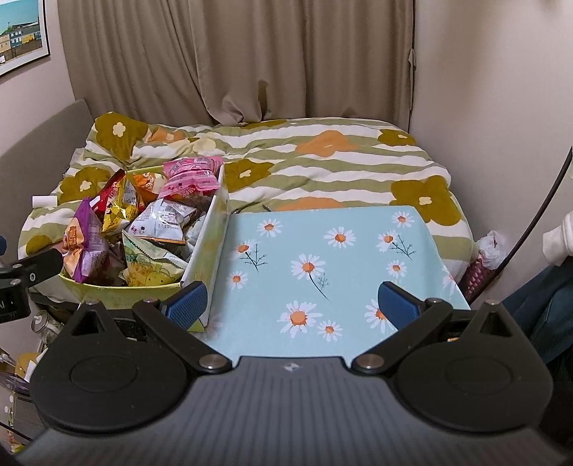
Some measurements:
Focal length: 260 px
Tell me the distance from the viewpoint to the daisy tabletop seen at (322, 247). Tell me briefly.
0.50m, roughly.

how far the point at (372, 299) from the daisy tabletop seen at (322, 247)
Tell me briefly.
approx 0.14m

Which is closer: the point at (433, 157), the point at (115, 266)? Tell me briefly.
the point at (115, 266)

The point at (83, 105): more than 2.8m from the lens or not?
nope

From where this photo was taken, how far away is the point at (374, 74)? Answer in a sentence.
It's 1.35m away.

